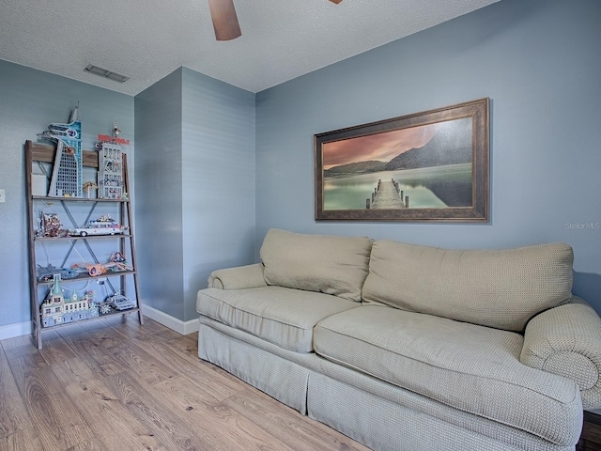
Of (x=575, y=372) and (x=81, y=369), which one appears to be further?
(x=81, y=369)

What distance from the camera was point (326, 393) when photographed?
160cm

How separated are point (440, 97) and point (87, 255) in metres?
3.47

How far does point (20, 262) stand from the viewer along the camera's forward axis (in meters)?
2.82

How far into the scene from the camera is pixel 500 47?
6.40 feet

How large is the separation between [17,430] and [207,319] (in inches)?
42.4

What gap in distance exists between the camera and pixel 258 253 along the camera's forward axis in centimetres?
343

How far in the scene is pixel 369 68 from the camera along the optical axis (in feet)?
8.29

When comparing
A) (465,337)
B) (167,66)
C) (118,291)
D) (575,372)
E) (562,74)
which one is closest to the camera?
(575,372)

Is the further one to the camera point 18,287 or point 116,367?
point 18,287

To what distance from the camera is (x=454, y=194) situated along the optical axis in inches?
83.2

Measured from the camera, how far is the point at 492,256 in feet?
5.43

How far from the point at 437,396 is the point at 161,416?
4.55 ft

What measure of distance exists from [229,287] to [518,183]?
2016 millimetres

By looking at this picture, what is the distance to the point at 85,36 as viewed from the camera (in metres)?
2.33

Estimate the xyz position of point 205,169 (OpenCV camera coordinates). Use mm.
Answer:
(-898, -526, 2996)

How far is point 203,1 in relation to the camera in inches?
76.3

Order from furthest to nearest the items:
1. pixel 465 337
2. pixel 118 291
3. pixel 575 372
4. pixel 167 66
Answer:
1. pixel 118 291
2. pixel 167 66
3. pixel 465 337
4. pixel 575 372

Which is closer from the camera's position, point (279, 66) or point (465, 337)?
point (465, 337)

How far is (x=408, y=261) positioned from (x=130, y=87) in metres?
3.20

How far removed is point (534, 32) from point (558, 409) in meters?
1.96

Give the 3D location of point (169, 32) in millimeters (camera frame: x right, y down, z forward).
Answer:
(-943, -1389, 2289)

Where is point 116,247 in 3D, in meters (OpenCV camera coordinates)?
(-1.96, 0.24, 3.39)
